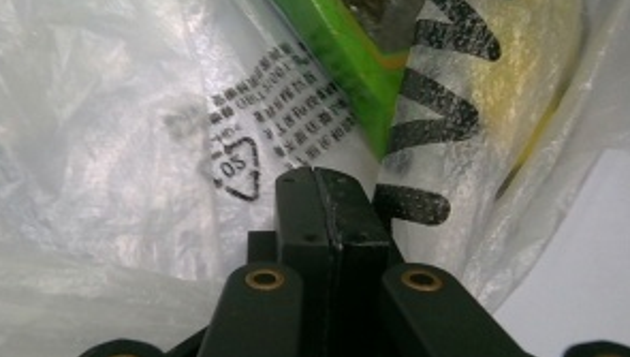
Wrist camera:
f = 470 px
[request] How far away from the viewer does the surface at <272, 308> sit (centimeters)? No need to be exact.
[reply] Approximately 6 centimeters
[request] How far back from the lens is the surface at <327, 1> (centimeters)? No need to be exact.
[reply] Approximately 13 centimeters
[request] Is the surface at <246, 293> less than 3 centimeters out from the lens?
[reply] No
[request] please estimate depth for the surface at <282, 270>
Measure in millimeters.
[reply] Approximately 74 millimeters
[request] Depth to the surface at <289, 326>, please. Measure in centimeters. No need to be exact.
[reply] Approximately 6 centimeters
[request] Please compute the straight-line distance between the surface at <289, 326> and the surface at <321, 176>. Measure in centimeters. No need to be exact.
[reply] Approximately 5 centimeters
